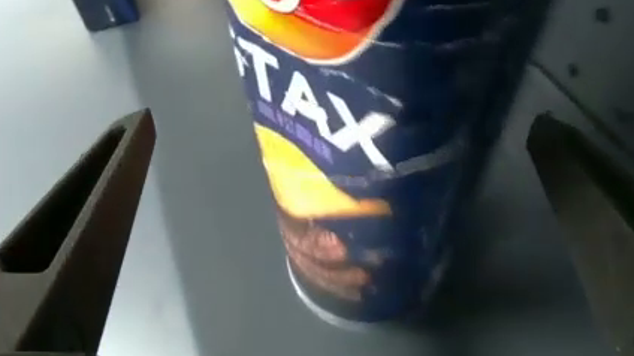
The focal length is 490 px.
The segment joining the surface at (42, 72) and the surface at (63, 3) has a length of 7.8 centimetres.
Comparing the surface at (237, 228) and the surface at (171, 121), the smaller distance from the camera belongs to the surface at (237, 228).
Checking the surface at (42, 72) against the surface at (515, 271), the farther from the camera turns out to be the surface at (42, 72).
